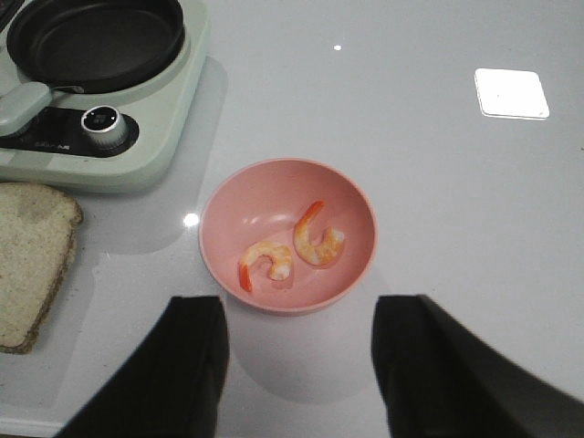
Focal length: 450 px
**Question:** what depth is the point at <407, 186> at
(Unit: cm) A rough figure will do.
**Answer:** Roughly 42 cm

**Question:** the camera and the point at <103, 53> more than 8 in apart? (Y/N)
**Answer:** Y

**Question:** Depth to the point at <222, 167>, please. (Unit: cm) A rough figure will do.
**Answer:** Roughly 43 cm

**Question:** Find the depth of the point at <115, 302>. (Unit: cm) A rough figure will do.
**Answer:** Roughly 36 cm

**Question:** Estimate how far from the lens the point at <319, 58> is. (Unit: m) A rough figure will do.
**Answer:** Roughly 0.52 m

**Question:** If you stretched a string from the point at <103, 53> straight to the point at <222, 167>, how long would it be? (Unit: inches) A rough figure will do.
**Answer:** Roughly 6 in

